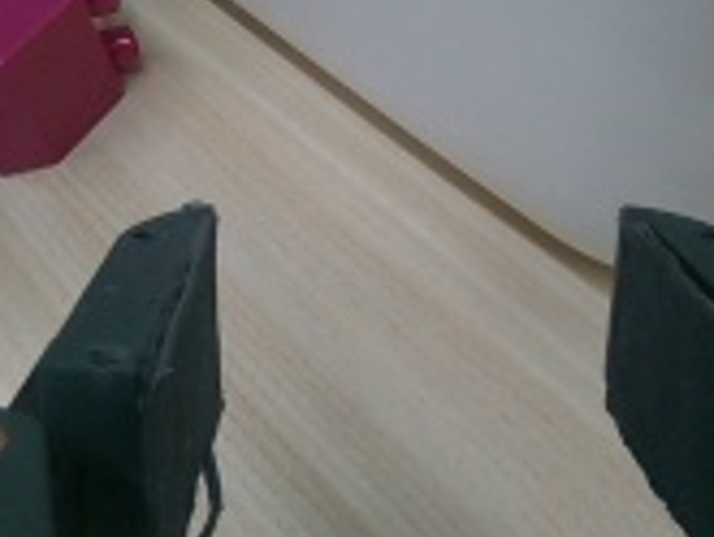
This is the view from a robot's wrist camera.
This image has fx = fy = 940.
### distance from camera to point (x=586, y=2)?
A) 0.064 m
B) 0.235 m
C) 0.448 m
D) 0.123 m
D) 0.123 m

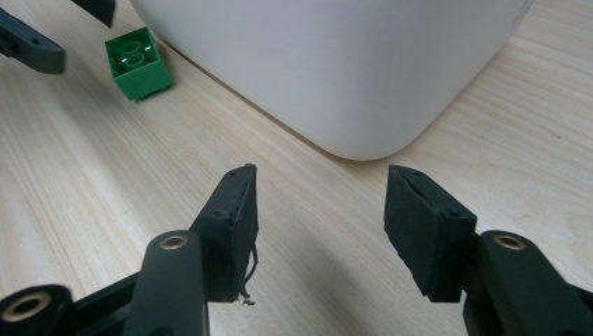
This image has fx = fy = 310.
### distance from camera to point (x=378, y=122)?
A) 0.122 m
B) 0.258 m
A) 0.122 m

